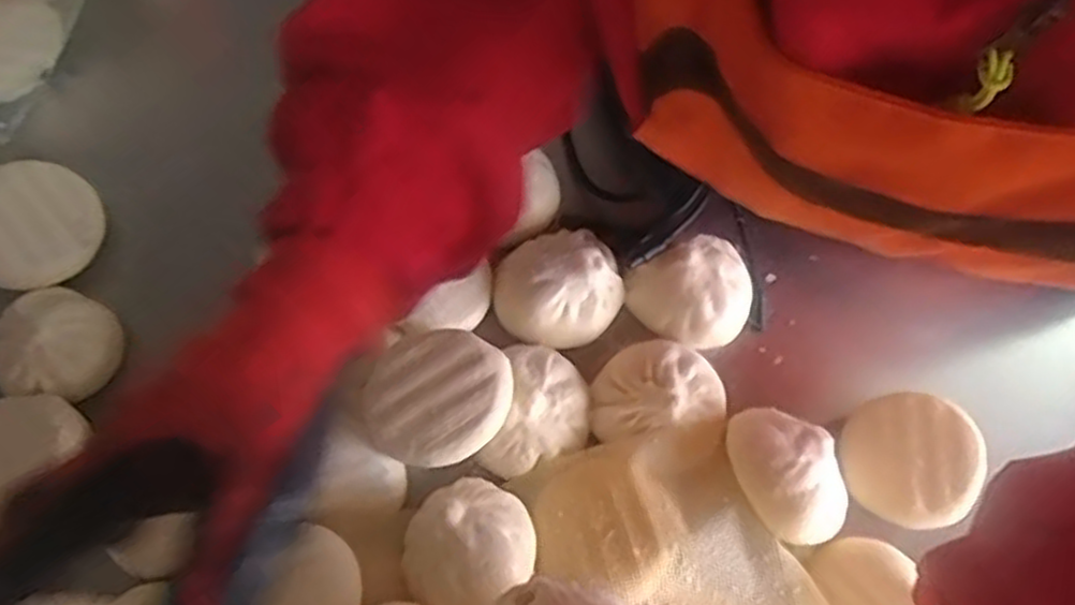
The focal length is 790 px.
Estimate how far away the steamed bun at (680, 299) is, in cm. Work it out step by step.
Endpoints: (625, 292), (752, 292)
Actual span ~ 8.0 cm
Span in pixels = 752 - 625 = 127 px
Distance from the camera = focal length * actual span / span in pixels = 790 * 8.0 / 127 = 49.8 cm
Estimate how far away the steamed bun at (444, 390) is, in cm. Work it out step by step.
Endpoints: (356, 398), (513, 398)
Actual span ~ 8.7 cm
Span in pixels = 513 - 356 = 157 px
Distance from the camera = focal length * actual span / span in pixels = 790 * 8.7 / 157 = 43.8 cm
